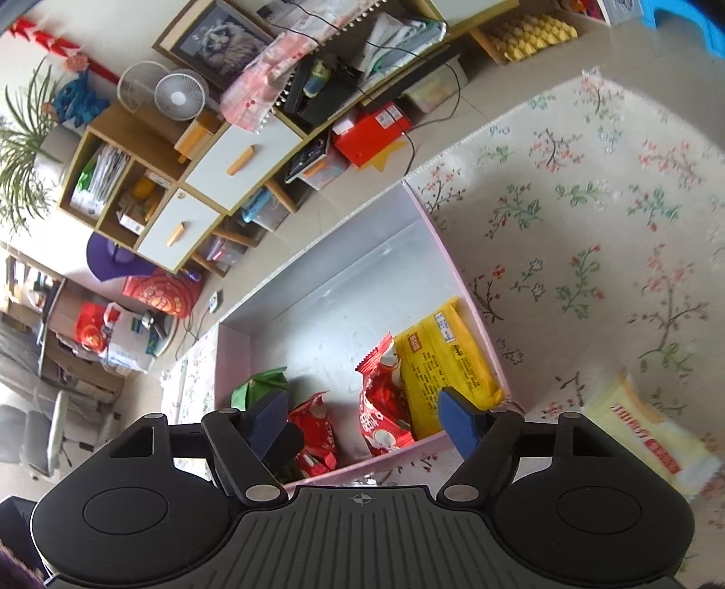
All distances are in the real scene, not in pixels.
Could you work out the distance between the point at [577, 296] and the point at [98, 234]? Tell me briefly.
Close to 1.525 metres.

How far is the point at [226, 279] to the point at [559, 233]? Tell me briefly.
Somewhere around 1.308 metres.

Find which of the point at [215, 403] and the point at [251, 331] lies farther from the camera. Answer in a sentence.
The point at [251, 331] is further.

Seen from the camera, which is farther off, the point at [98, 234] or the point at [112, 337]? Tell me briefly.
The point at [112, 337].

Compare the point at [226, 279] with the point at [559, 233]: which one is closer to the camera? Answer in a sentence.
That's the point at [559, 233].

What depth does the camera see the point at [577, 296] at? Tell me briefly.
Somewhere near 0.181 metres.

